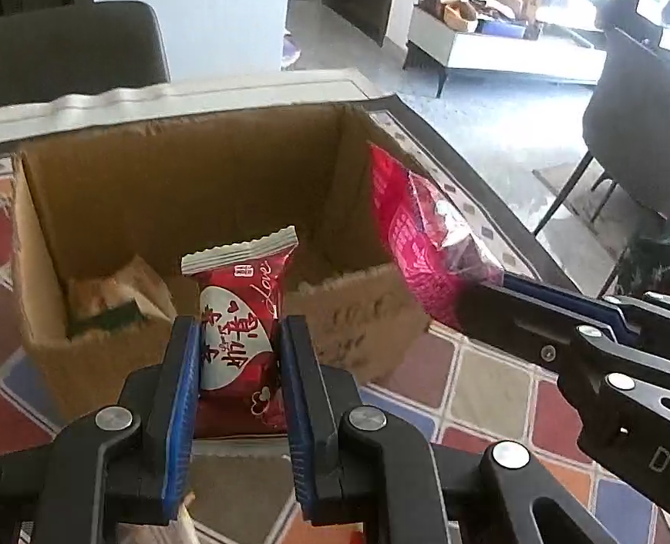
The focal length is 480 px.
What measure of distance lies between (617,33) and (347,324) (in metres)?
1.32

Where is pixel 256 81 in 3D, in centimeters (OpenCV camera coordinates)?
(-10.9, -27.7, 64.4)

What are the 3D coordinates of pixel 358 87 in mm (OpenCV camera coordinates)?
(43, -277, 683)

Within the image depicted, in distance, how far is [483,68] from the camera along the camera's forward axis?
2311 mm

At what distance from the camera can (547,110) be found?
2.57m

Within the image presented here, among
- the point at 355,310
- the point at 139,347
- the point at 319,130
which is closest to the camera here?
the point at 139,347

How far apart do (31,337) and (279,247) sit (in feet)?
0.35

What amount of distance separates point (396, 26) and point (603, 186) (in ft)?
4.91

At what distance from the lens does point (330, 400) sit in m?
0.10

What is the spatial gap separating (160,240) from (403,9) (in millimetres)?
2630

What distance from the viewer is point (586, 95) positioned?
2.94 metres

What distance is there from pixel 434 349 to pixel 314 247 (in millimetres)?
136

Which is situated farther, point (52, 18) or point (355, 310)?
point (52, 18)

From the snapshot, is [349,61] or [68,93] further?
[349,61]

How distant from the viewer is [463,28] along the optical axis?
2053mm

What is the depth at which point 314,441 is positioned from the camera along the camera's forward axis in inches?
3.34

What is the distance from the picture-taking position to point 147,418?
0.292ft

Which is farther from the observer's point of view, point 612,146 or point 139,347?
point 612,146

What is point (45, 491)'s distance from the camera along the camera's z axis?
2.30 inches

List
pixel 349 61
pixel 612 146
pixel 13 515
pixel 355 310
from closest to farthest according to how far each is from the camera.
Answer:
pixel 13 515 → pixel 355 310 → pixel 612 146 → pixel 349 61

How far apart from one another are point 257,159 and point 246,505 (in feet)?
0.76

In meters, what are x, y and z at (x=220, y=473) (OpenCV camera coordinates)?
(-0.068, 0.133, 0.284)

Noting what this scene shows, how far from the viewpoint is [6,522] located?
0.199 ft
